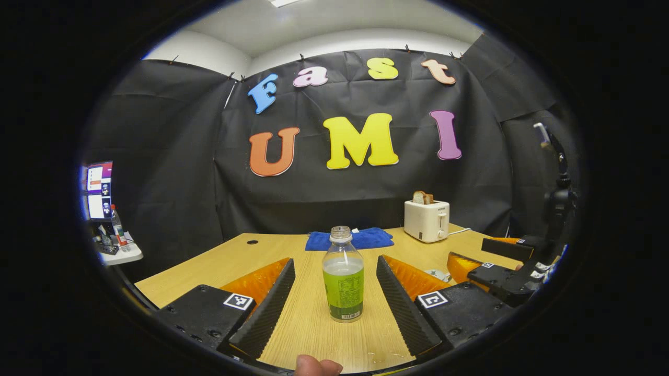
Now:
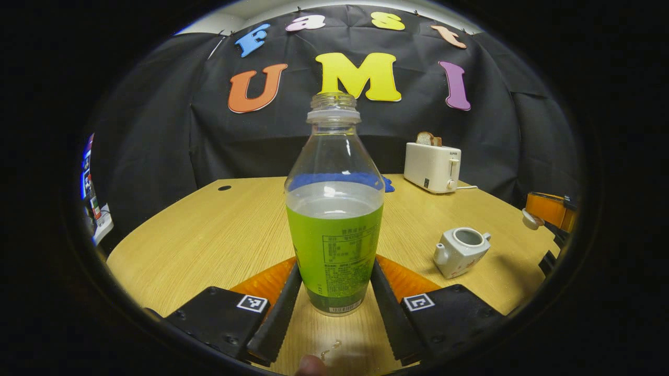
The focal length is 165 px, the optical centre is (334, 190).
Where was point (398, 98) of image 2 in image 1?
[396, 160]
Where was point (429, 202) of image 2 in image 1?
[422, 251]
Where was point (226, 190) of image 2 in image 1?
[254, 244]
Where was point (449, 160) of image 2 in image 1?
[438, 215]
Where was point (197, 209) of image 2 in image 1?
[231, 259]
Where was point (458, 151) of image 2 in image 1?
[446, 205]
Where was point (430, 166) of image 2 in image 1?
[423, 222]
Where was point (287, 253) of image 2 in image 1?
[313, 294]
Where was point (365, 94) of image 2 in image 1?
[367, 160]
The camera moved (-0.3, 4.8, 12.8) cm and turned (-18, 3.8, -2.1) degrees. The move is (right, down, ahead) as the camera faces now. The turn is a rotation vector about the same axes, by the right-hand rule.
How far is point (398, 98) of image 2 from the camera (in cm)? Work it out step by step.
Match in image 1: (396, 160)
Lens distortion: too large to triangulate
Depth ≈ 51.8 cm
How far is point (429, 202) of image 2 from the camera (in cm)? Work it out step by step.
Match in image 1: (422, 251)
Lens distortion: too large to triangulate
Depth ≈ 37.5 cm
